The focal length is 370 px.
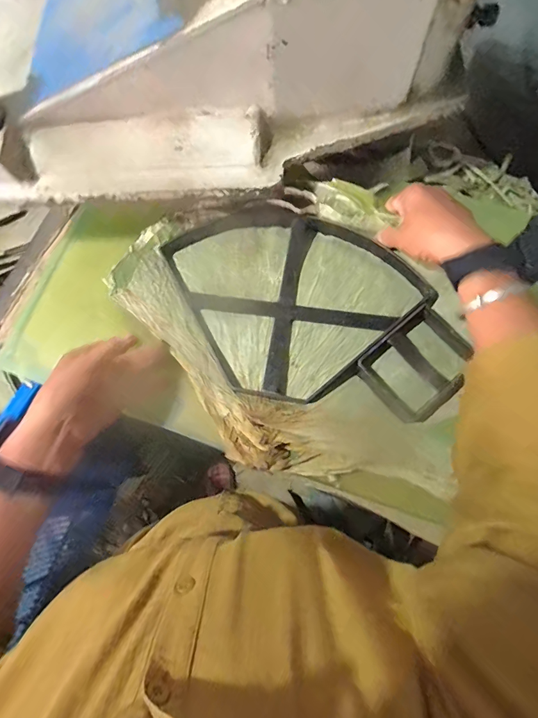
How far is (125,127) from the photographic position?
1.295 feet

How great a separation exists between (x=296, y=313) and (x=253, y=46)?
251 mm

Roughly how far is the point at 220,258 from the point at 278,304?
9.8 centimetres

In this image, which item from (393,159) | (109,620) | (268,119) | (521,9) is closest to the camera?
(109,620)

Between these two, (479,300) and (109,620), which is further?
(479,300)

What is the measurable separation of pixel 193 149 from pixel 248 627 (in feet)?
1.413

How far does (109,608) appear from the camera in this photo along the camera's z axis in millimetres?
263

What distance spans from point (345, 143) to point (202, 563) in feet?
1.442

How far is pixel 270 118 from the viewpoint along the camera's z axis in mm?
398

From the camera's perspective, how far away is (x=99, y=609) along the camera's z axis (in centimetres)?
26.4

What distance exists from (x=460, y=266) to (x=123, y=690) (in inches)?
14.99

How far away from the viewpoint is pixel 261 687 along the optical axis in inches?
7.70

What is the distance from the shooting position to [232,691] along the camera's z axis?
19.5cm

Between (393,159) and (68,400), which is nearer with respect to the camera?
(68,400)

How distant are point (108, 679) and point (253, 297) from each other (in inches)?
13.57

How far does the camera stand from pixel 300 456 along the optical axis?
0.389 m

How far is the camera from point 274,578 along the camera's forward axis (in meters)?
0.269

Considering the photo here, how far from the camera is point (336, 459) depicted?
1.303 feet

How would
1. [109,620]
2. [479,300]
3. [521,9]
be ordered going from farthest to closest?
[521,9] → [479,300] → [109,620]

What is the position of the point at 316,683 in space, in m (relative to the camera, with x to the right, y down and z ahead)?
(0.025, 0.172, 0.197)

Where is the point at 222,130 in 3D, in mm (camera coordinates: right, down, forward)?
(-49, -241, 393)

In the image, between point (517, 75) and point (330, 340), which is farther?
point (517, 75)

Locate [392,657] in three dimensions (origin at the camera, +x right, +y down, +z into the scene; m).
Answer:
(0.071, 0.171, 0.214)
